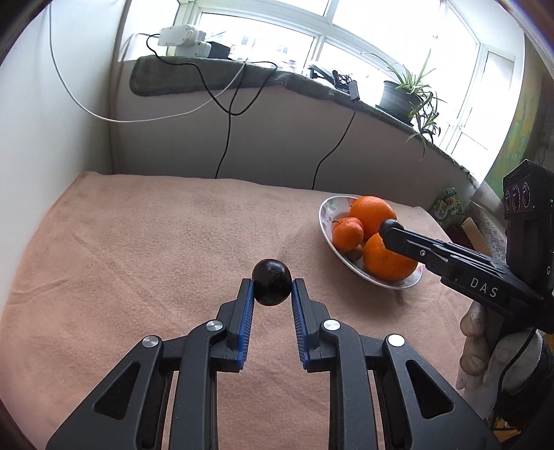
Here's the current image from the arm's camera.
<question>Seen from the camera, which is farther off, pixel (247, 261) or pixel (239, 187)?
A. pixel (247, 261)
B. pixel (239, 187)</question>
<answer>B</answer>
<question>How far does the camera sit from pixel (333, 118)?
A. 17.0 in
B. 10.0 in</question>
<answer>A</answer>
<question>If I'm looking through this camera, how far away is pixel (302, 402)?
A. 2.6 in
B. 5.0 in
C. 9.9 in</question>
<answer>B</answer>
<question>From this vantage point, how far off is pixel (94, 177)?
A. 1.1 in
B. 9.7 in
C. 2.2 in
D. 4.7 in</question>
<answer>B</answer>
